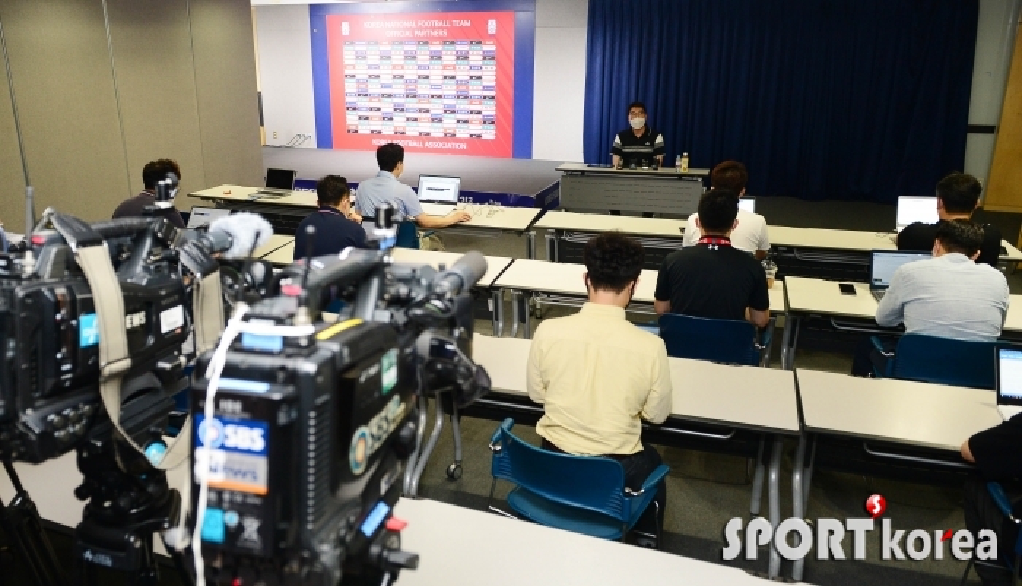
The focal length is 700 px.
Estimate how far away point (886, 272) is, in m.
3.69
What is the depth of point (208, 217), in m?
4.73
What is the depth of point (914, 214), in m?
4.79
